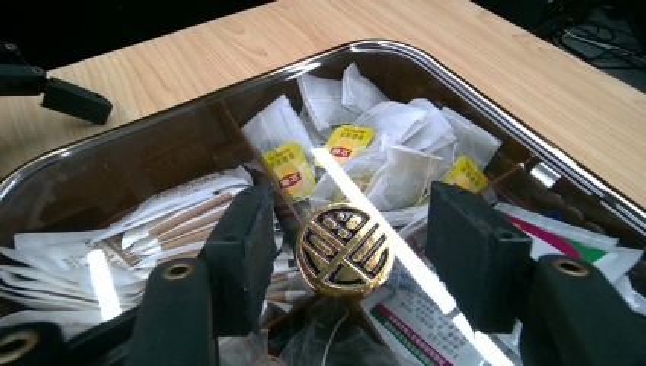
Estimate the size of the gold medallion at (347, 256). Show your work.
True size ≈ 3.0 cm
Edges: (307, 224), (380, 283)
Apparent size = sqrt((380 - 307)^2 + (283 - 224)^2) = 94 px
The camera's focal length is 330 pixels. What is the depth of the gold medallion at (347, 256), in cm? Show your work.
Distance from the camera = focal length * true size / apparent size = 330 * 3.0 / 94 = 10.5 cm
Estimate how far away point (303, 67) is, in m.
0.21
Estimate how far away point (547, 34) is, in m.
1.43
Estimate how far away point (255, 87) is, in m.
0.20
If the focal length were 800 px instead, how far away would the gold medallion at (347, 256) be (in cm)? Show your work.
Distance from the camera = focal length * true size / apparent size = 800 * 3.0 / 94 = 25.5 cm
